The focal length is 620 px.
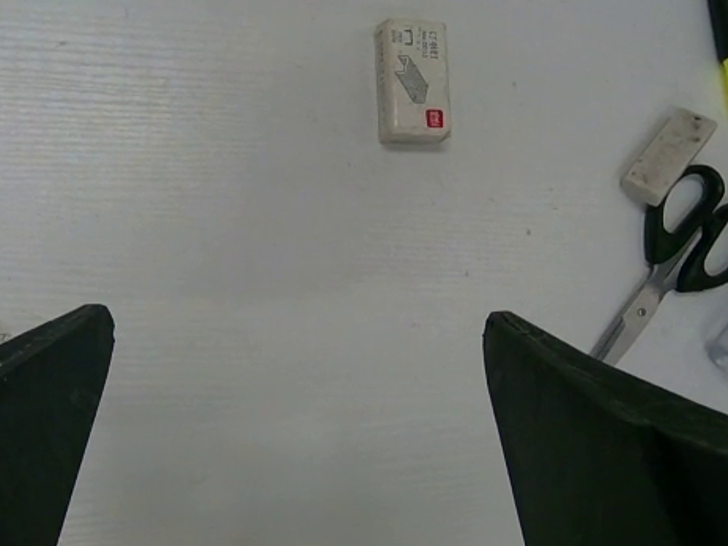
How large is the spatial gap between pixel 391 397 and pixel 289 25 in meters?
0.176

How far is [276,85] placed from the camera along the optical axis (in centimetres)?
27.2

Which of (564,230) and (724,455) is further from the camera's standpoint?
(564,230)

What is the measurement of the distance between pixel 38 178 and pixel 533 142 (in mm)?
230

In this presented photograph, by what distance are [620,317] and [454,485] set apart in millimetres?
120

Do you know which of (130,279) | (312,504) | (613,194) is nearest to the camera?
(130,279)

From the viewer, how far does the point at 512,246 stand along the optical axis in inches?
12.03

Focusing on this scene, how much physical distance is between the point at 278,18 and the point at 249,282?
0.121m

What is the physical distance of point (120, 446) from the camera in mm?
249

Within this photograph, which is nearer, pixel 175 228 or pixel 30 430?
pixel 30 430

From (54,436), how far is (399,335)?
0.187 metres

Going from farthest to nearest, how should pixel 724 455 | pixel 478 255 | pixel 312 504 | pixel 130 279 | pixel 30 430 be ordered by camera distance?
pixel 478 255 > pixel 312 504 > pixel 130 279 > pixel 30 430 > pixel 724 455

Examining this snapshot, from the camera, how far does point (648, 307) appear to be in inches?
12.78

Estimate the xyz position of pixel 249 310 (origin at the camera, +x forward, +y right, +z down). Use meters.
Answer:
(0.266, -0.050, 0.016)

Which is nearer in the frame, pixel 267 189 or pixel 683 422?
pixel 683 422

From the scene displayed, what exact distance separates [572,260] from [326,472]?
0.159 metres

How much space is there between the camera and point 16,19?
239mm

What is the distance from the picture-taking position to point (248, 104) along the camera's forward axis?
0.268m

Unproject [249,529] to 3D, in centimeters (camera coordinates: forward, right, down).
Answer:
(26.4, -4.9, 11.0)

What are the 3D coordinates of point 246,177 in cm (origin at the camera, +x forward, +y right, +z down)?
(26.7, -5.2, -4.2)

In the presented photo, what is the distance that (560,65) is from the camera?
317 millimetres

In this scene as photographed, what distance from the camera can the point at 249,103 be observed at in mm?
268

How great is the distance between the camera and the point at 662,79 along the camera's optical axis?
336mm
